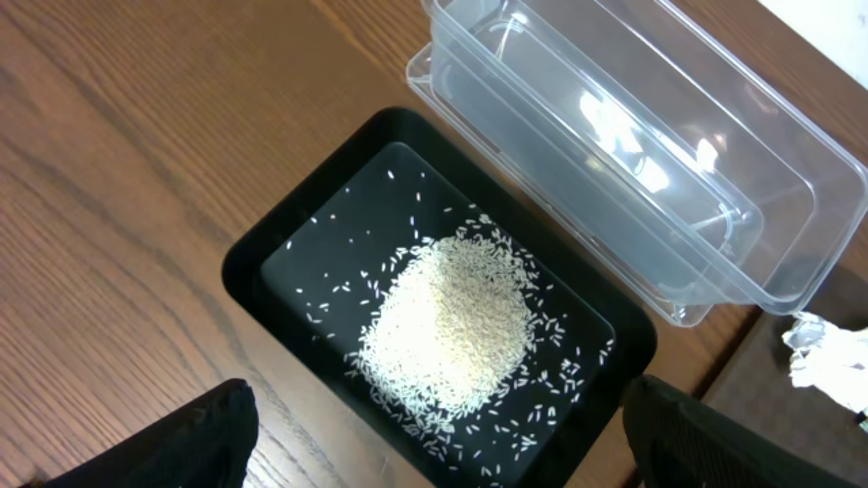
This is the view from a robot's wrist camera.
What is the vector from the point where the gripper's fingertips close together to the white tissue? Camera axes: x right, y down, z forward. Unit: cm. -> 31.0, 5.5, 24.8
